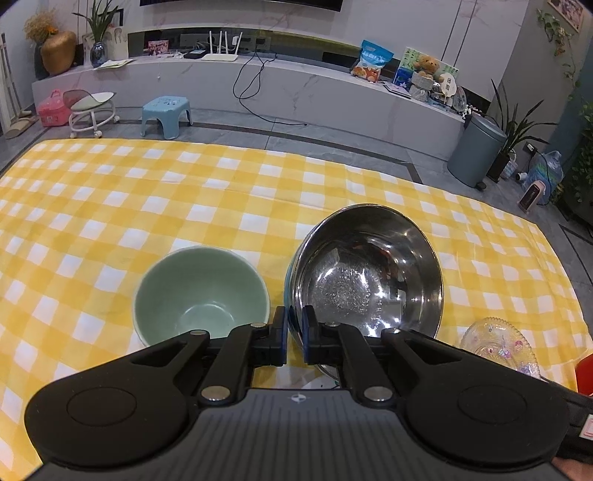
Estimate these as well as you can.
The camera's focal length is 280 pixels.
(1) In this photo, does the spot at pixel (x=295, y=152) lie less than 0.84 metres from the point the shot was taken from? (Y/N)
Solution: N
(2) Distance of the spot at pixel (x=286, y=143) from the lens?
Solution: 1.25 metres
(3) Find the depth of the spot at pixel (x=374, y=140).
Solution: 1.47 metres
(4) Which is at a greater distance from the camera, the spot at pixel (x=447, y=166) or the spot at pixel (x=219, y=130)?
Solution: The spot at pixel (x=447, y=166)
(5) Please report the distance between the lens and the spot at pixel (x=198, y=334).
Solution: 0.09 metres
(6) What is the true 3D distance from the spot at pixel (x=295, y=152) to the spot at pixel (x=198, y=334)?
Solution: 1.21 metres
